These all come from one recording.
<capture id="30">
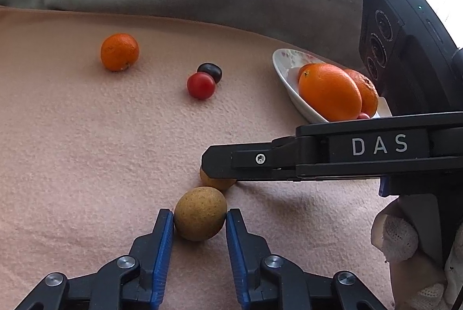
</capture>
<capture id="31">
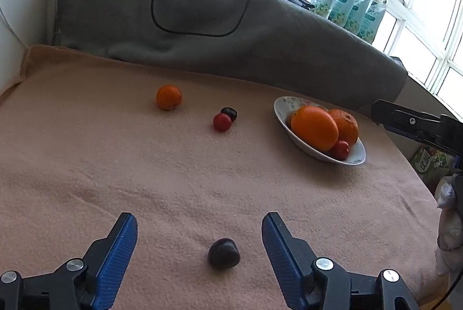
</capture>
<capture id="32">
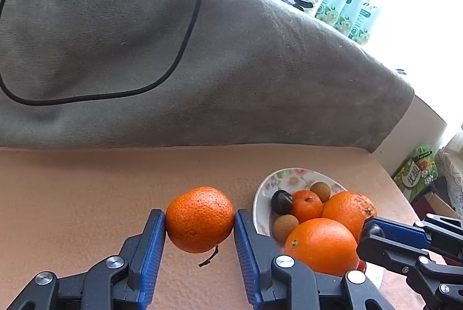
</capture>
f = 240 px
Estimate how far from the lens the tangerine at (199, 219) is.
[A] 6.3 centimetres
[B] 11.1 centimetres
[B]
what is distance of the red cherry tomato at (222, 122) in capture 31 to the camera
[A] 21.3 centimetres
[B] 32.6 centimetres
[B]
